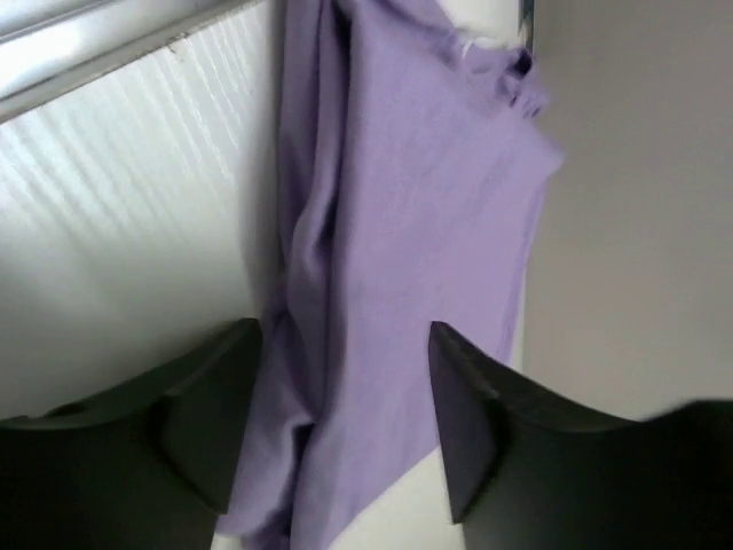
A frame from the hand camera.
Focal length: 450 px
In this photo, of pixel (104, 513) and pixel (231, 439), the one closer to the camera is pixel (104, 513).
distance from pixel (243, 198) to pixel (307, 94) is roughly 3.5 cm
Pixel (400, 96) sits 14.4 cm from the camera.
From where the picture was taken, pixel (243, 198) is about 13.0 cm away.
The extra depth of pixel (605, 21) over pixel (307, 94) is 20.0 cm.
Pixel (231, 439) lies at a distance from pixel (400, 96) of about 11.4 cm.
